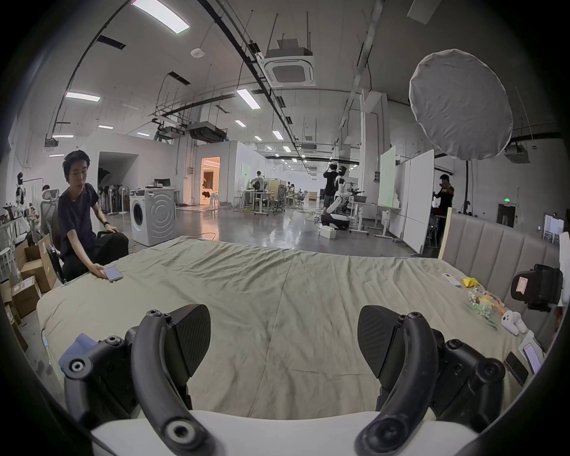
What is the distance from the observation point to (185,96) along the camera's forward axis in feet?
14.19

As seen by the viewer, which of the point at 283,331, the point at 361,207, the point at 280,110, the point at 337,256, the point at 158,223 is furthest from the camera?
the point at 280,110

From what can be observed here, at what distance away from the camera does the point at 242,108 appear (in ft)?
19.30

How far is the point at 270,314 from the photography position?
457 millimetres

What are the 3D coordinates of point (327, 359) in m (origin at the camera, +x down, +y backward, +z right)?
(0.298, -0.304, 0.096)

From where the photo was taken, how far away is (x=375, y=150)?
5045 millimetres

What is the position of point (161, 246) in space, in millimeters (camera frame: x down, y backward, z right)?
(113, -886, -781)

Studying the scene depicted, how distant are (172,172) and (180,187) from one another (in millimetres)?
845

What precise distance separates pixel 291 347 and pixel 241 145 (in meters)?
7.85

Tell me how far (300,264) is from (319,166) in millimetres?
6929

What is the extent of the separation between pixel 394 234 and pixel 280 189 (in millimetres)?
4334

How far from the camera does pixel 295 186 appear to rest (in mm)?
7012

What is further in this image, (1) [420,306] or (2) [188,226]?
(2) [188,226]

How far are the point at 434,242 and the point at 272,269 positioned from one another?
4261mm

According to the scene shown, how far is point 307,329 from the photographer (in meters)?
0.40

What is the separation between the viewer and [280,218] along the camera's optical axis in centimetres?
499.0

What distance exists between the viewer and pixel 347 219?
12.887 feet

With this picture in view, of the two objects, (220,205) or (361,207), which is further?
(220,205)

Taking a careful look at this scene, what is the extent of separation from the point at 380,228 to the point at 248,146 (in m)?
6.54

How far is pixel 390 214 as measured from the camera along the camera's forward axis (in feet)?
12.65

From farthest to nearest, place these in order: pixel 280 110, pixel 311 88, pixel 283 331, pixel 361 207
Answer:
pixel 280 110
pixel 311 88
pixel 361 207
pixel 283 331

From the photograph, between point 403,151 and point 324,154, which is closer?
point 403,151

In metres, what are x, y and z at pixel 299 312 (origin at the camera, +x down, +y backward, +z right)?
(0.255, -0.475, 0.043)
